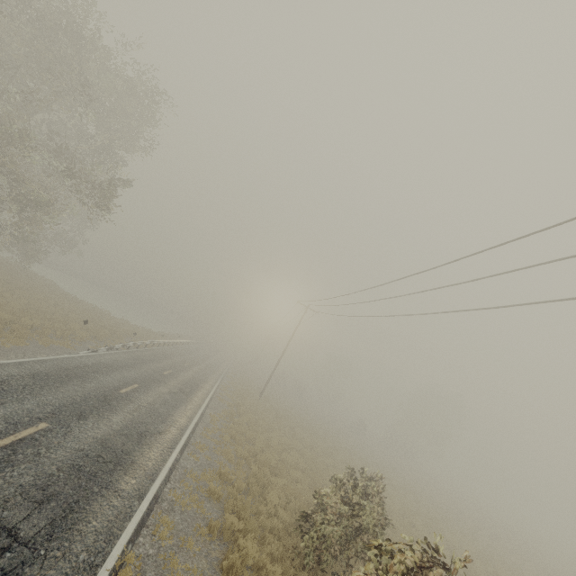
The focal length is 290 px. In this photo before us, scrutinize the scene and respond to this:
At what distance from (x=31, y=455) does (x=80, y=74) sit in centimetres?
1743

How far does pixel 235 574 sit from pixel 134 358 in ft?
55.7

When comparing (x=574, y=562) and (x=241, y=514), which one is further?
(x=574, y=562)

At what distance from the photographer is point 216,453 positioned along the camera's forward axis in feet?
43.2

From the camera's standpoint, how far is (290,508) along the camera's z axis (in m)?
11.5

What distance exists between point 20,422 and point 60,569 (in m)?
4.59

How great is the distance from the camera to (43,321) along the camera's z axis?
18.2 m

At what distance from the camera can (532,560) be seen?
82.3 feet

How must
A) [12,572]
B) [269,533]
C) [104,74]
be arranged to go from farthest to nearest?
[104,74] > [269,533] > [12,572]

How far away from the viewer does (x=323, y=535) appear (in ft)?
27.3

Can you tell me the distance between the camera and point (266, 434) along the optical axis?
1977 centimetres

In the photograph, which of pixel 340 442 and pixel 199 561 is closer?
pixel 199 561

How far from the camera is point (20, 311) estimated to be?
1719cm

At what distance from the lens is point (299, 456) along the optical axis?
18.9 meters

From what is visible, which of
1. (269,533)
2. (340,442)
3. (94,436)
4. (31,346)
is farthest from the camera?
(340,442)

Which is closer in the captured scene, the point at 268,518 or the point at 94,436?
the point at 94,436

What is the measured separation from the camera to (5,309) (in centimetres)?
1630

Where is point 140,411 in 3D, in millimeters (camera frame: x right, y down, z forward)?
(-6403, 5385, 12531)

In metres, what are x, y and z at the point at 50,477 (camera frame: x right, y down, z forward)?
(-5.45, 4.35, 6.61)
